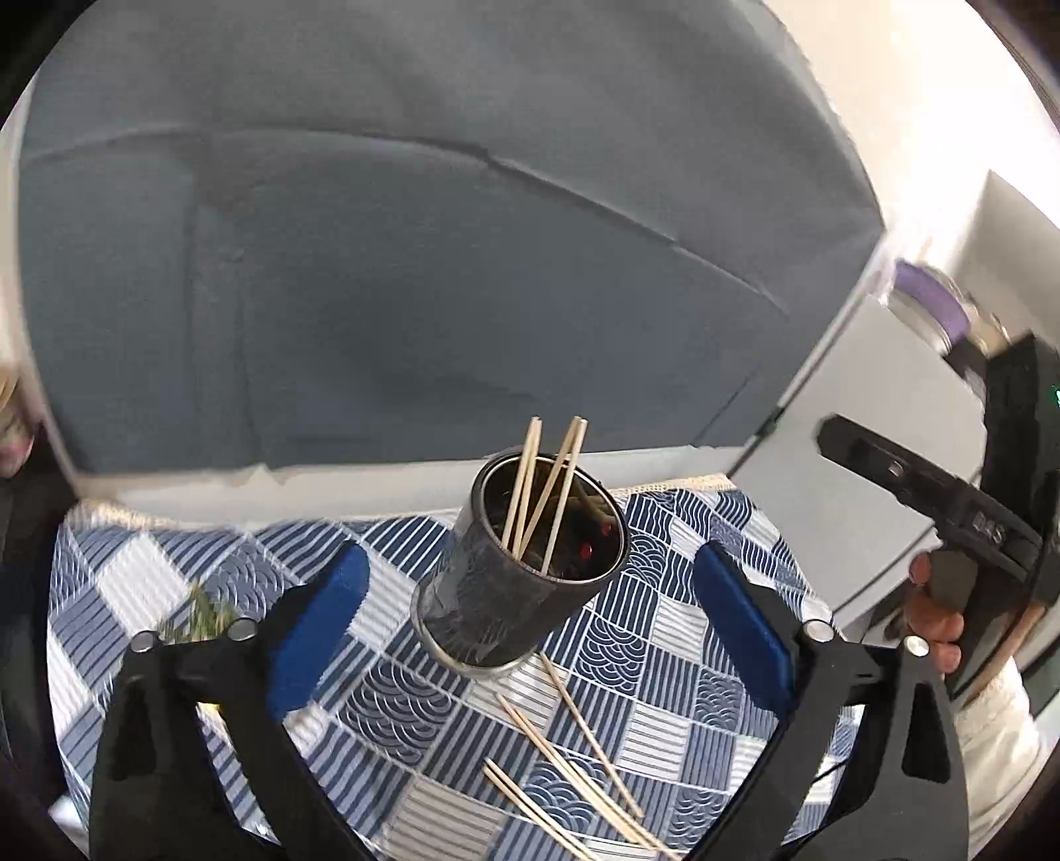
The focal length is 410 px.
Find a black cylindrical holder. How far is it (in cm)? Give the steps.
Location: (483, 608)
Edge pixels: (451, 534), (582, 605)
Span in the image = √((582 − 451)² + (605 − 534)²) = 149 px
Actual span ≈ 9.0 cm
Depth = focal length × actual span / span in the image = 410 × 9.0 / 149 = 24.8 cm
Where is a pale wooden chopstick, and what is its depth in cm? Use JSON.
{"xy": [609, 766], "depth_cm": 25.7}
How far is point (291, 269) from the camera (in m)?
0.229
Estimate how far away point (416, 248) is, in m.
0.261
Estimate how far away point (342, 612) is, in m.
0.089
